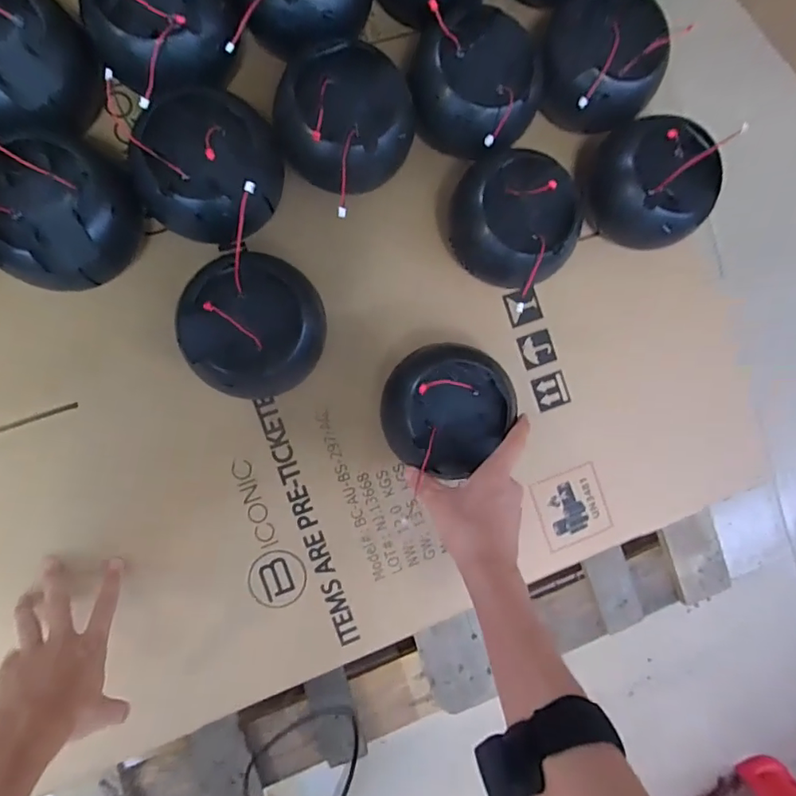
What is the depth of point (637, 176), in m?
0.50
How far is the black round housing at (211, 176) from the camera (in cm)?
47.4
